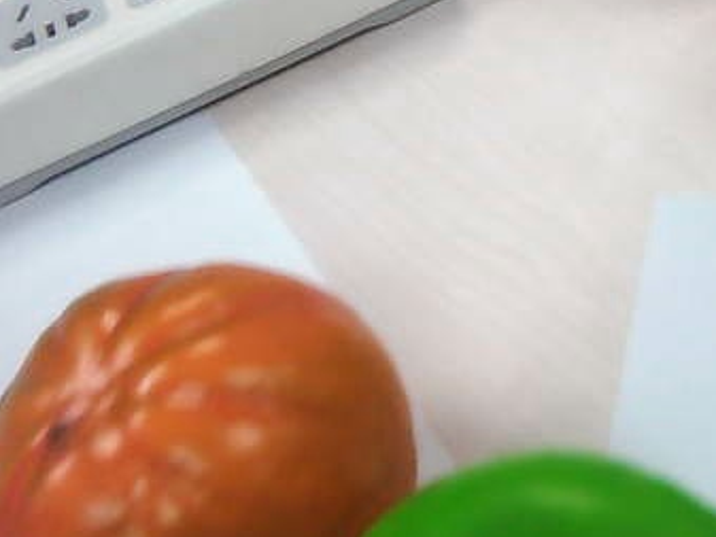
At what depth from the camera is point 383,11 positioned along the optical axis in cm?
31.3

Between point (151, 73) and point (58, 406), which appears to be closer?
point (58, 406)

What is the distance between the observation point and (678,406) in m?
0.205

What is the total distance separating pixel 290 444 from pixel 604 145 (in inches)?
5.54

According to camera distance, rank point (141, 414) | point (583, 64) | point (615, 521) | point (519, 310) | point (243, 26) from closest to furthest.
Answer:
point (615, 521)
point (141, 414)
point (519, 310)
point (583, 64)
point (243, 26)

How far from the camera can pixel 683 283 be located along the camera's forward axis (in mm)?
224

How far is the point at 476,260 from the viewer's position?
0.249m

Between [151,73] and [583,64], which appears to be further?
[151,73]

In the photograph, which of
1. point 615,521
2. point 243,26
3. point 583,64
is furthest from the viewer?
point 243,26

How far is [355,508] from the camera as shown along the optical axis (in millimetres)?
163

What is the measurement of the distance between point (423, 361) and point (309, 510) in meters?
0.082

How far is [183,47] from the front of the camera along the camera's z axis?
0.985 ft

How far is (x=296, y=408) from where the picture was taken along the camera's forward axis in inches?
6.34

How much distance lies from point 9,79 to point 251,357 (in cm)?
17.2

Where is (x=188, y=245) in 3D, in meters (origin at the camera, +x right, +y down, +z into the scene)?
(-0.048, -0.006, 0.286)

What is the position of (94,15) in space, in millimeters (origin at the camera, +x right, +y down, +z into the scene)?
(-77, -74, 305)

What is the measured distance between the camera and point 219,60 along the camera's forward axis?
1.005ft

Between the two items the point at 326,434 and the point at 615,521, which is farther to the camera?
the point at 326,434

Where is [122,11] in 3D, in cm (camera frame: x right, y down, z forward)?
(-6.8, -7.5, 30.2)

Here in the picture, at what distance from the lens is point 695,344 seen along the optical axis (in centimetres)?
21.3

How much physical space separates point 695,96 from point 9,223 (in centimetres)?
20.9

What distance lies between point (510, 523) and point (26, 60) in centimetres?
22.6

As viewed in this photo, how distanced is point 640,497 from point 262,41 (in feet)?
0.697
